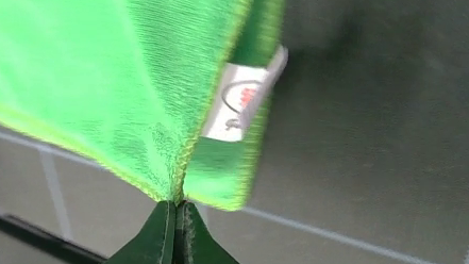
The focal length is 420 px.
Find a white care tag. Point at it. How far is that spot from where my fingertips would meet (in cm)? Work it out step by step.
Where the fingertips would meet: pixel (175, 210), depth ≈ 14.9 cm
White care tag: pixel (244, 86), depth ≈ 14.3 cm
Ahead = object depth - fingertip depth = 14.3 - 14.9 = -0.6 cm
Right of the fingertips ≈ 2.3 cm
Down from the fingertips ≈ -4.3 cm
Straight-line distance = √(ahead² + right² + down²) = √((-0.6)² + 2.3² + (-4.3)²) = 4.9 cm
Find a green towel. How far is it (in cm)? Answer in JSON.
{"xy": [83, 25], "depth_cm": 17.4}
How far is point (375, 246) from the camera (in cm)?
15.3
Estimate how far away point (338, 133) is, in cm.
14.1
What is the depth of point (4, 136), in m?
0.27
